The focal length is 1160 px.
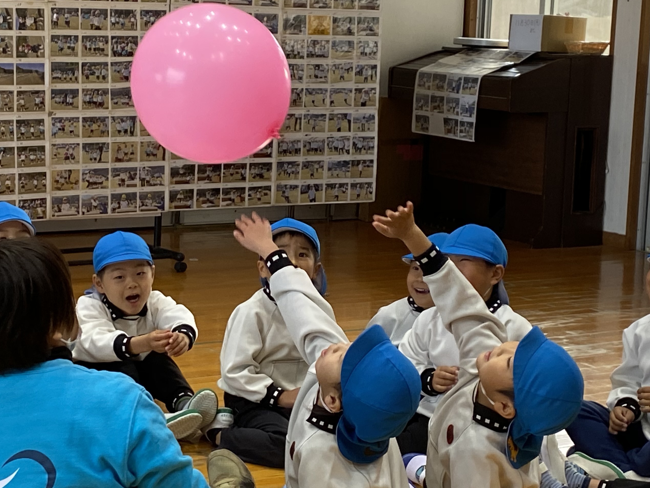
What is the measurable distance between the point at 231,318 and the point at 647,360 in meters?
1.15

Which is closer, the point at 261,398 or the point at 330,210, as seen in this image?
the point at 261,398

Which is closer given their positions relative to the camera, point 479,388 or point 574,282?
point 479,388

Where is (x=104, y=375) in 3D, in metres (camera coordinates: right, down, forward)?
(-0.33, 0.20, 1.75)

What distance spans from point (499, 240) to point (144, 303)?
1111mm

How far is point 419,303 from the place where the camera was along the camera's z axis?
3.16m

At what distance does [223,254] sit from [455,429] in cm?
401

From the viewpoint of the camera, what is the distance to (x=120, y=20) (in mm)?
5914

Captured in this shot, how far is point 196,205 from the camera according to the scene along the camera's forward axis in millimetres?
6364

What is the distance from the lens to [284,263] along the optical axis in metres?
2.41

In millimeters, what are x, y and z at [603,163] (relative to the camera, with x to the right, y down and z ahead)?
(1608, -463, 6709)

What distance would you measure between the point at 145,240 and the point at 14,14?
143 centimetres

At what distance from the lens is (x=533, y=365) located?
2.09m

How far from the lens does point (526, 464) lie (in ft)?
7.50

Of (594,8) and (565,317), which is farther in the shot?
(594,8)

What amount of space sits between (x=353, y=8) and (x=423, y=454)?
4.19 meters

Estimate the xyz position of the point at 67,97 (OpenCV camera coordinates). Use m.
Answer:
(-1.29, -0.74, 5.85)

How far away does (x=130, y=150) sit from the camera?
607cm

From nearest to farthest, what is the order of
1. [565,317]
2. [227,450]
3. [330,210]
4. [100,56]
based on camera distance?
[227,450] → [565,317] → [100,56] → [330,210]

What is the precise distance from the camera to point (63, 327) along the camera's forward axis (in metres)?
1.73

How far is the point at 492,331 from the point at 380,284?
3114 mm

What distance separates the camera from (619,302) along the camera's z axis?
5286mm

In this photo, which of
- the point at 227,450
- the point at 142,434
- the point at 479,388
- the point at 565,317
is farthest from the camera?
the point at 565,317
